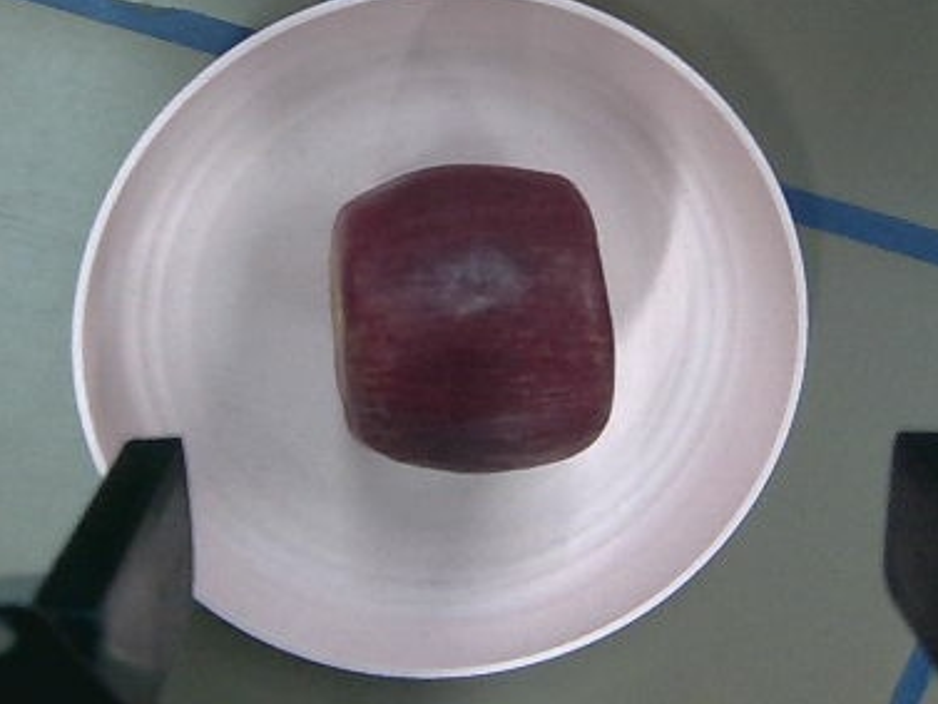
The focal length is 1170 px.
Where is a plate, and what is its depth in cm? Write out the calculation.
Pixel: (357, 560)
Endpoints: (236, 49), (652, 604)
Apparent size = √((652 - 236)² + (604 - 49)²) = 694 px
Actual size ≈ 19.4 cm
Depth = focal length · actual size / apparent size = 1170 · 19.4 / 694 = 32.7 cm
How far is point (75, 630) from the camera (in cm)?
10.8
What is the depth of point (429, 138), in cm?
31.9
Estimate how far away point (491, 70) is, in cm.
31.2
